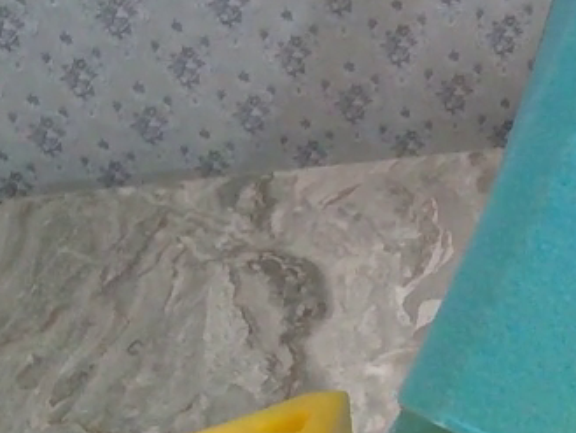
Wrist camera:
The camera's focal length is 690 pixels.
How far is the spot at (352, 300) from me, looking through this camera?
575 millimeters
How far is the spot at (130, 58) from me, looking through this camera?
765 millimeters
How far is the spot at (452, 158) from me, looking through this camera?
712 millimeters
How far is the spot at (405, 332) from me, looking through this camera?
536 millimeters
